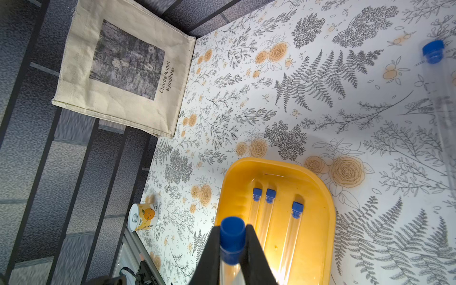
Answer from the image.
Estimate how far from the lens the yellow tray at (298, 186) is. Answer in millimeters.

I'd say 249 millimeters.

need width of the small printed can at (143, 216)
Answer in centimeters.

8.7 centimeters, roughly.

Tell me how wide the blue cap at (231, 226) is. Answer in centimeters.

Best guess: 1.3 centimeters.

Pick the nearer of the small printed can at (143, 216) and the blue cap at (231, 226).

Pretty sure it's the blue cap.

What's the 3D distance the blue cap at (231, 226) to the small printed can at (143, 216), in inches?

It comes to 19.6 inches.

